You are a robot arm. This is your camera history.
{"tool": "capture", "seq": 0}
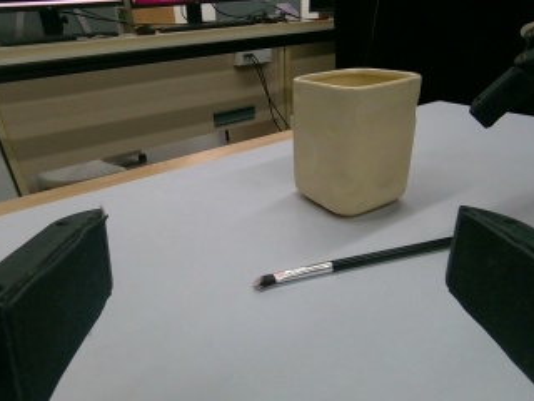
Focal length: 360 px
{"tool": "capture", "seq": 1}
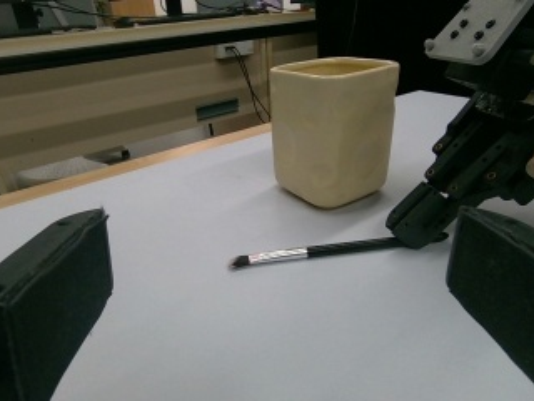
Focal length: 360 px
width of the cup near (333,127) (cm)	9.6
